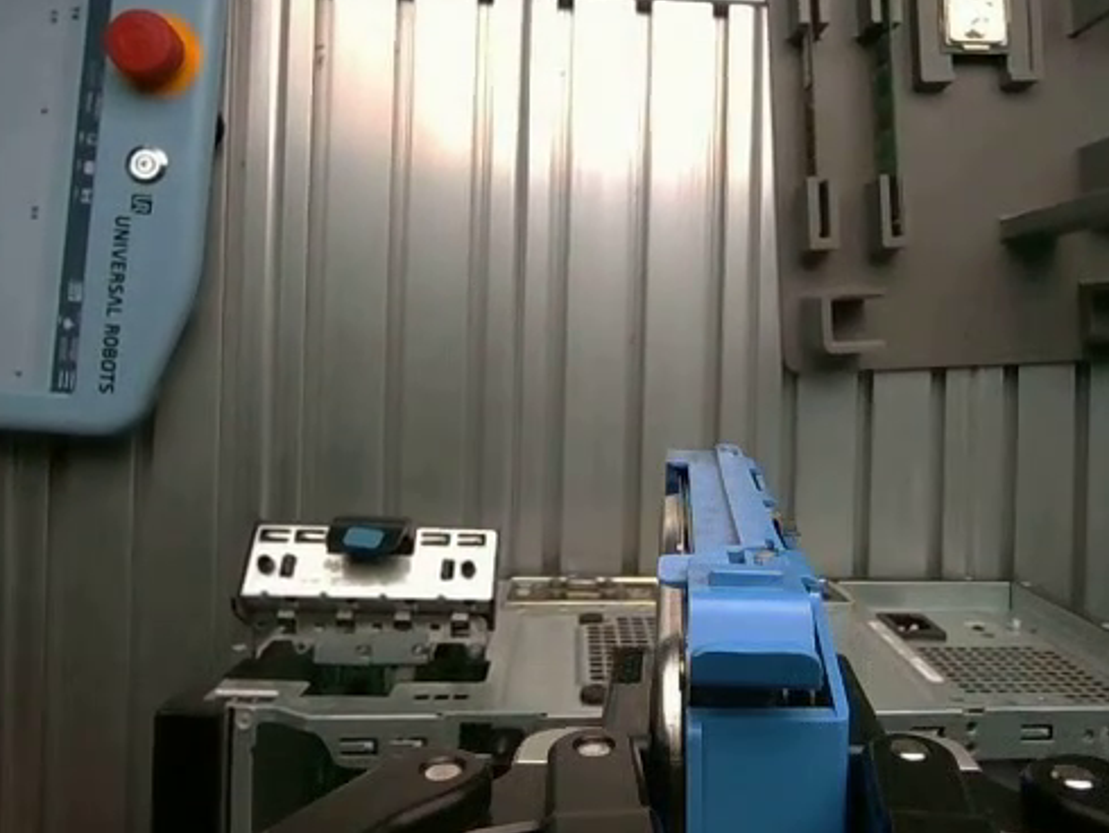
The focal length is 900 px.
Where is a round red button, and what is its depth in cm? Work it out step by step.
Pixel: (141, 41)
Opposite edges: (121, 71), (169, 23)
Span in pixels = sqrt((169 - 121)**2 + (71 - 23)**2) = 68 px
True span ~ 2.9 cm
Depth = focal length * true span / span in pixels = 900 * 2.9 / 68 = 38.4 cm
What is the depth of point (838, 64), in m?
0.453
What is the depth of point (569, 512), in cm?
44.8
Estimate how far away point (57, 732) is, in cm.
42.9
